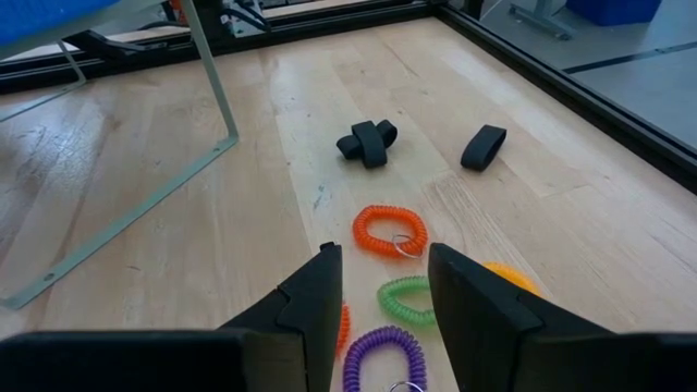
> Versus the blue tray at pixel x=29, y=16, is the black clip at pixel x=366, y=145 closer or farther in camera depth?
Farther.
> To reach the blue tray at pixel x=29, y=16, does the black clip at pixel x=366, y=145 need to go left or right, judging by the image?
Left.
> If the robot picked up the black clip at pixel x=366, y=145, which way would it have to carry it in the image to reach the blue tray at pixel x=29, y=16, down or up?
Up.
